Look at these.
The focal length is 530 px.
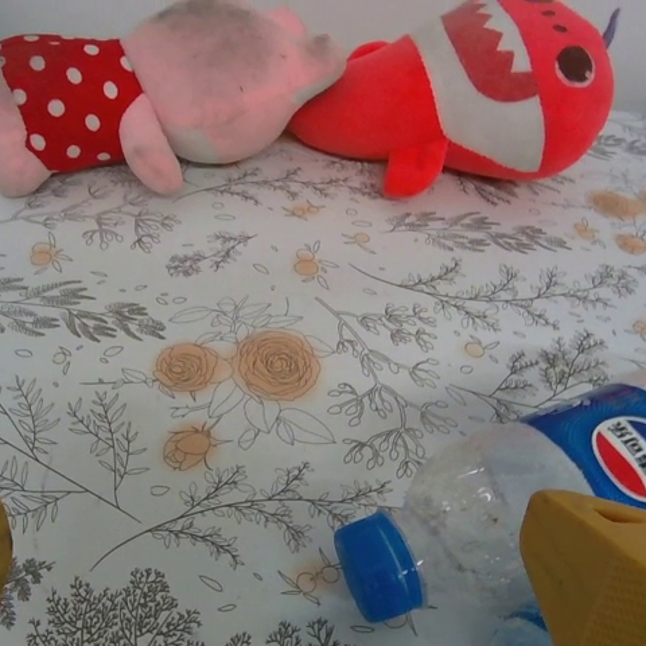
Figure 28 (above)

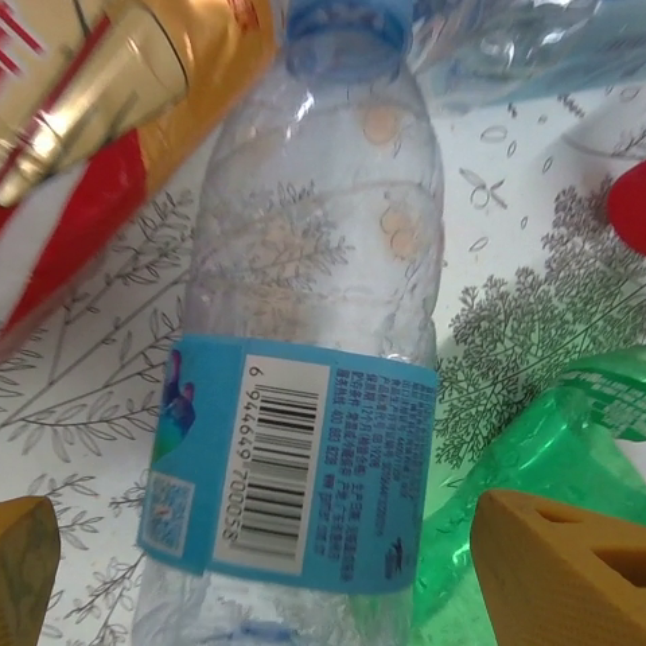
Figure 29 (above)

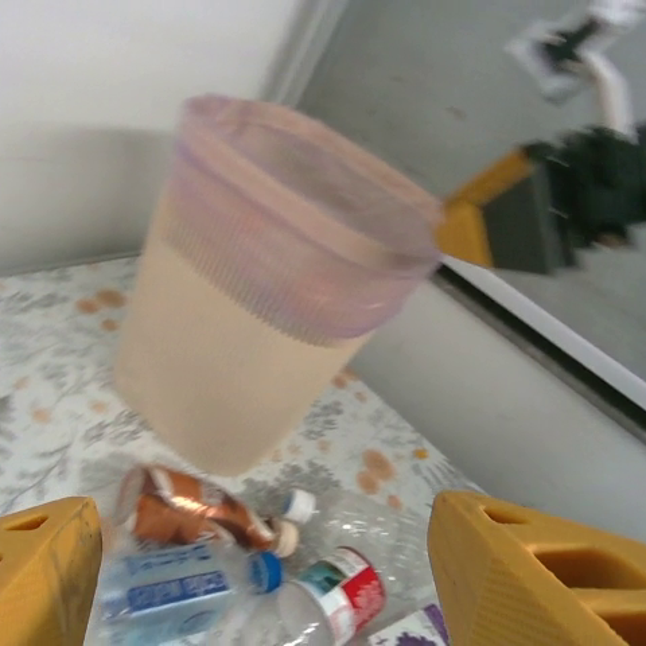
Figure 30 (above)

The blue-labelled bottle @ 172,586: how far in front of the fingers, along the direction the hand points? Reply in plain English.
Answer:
18.7 centimeters forward.
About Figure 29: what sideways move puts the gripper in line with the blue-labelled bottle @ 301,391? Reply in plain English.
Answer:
I'd say 0.5 centimeters right.
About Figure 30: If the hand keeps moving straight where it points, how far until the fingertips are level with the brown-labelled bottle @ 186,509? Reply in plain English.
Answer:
25.4 centimeters or so.
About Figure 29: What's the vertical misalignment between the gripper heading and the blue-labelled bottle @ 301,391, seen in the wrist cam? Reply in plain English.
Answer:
That's 2.6 centimeters up, gripper frame.
